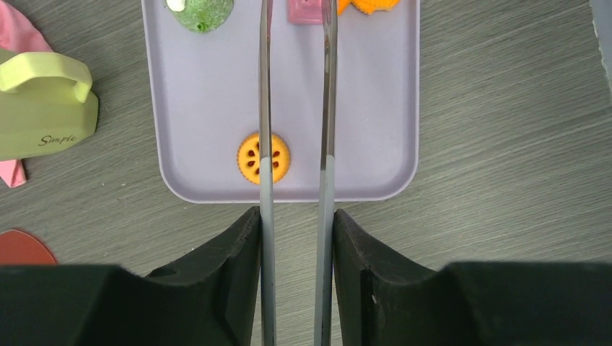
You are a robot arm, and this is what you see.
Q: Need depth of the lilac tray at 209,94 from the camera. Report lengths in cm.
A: Approximately 27.1 centimeters.
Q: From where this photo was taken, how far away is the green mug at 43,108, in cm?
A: Approximately 22.0 centimeters.
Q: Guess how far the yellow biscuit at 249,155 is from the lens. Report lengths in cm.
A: Approximately 26.8 centimeters.
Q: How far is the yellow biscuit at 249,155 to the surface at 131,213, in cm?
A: Approximately 13.5 centimeters.
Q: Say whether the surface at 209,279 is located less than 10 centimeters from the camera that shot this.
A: Yes.
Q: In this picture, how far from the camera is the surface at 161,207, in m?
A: Approximately 0.296 meters.
